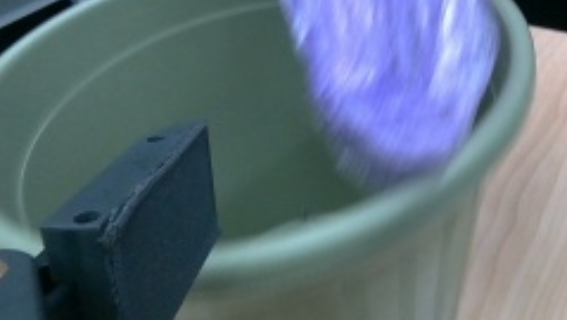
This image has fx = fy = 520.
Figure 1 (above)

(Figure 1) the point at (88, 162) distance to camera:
266 millimetres
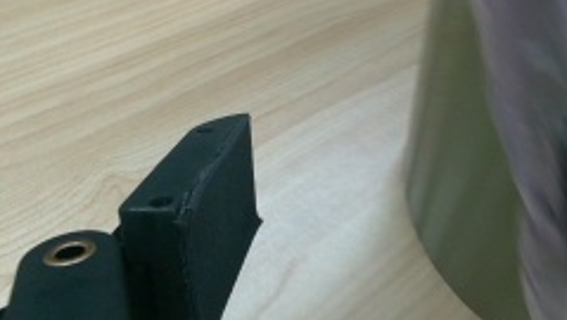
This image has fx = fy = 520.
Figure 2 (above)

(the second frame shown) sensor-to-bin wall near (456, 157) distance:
159 millimetres
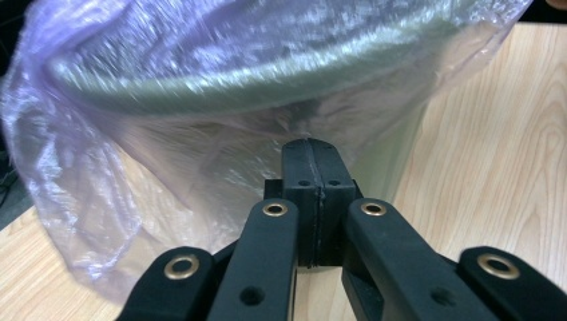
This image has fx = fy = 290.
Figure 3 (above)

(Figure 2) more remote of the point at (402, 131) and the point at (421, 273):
The point at (402, 131)
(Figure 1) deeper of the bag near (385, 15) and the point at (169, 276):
The bag near (385, 15)
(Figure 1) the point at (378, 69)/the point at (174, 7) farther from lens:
The point at (174, 7)
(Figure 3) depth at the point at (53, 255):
299 millimetres
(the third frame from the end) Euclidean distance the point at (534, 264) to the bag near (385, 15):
257 millimetres
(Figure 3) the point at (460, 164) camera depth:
282 millimetres
